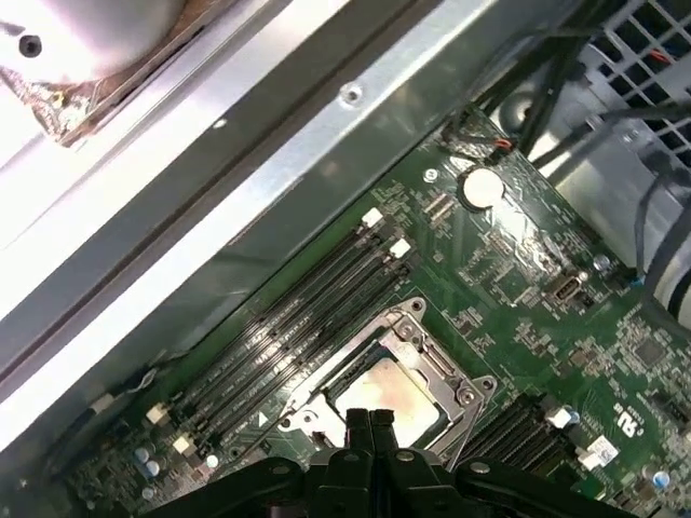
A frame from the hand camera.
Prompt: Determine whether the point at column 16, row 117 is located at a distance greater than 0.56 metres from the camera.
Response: no

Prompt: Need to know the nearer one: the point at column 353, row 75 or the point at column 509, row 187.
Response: the point at column 353, row 75

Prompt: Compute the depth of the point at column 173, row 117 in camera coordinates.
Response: 0.262 metres

